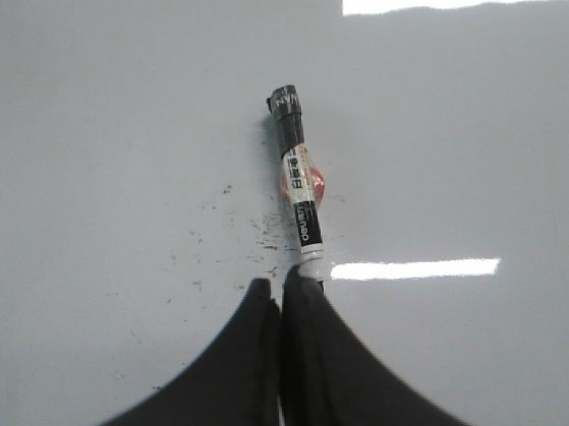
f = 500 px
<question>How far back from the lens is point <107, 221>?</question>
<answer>The camera is 34.6 centimetres from point <107, 221>.</answer>
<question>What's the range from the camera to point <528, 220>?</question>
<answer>It's roughly 33.6 centimetres from the lens.</answer>
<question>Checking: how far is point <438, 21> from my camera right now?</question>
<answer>36.6 centimetres, roughly.</answer>
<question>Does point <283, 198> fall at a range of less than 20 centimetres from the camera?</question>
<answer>nope</answer>
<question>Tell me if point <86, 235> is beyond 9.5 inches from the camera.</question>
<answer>yep</answer>
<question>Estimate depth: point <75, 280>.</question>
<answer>Approximately 33.8 centimetres.</answer>
